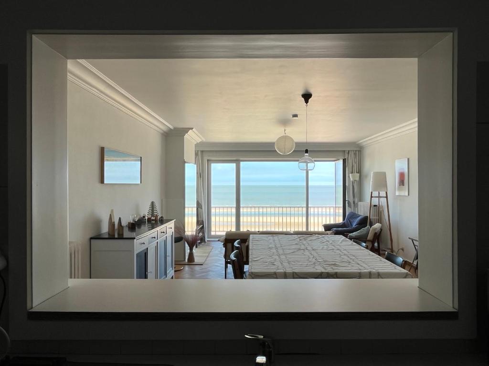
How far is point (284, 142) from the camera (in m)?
4.781
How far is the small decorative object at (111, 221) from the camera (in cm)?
375.4
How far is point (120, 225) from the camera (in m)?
4.070
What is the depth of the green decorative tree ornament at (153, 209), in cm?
518.8
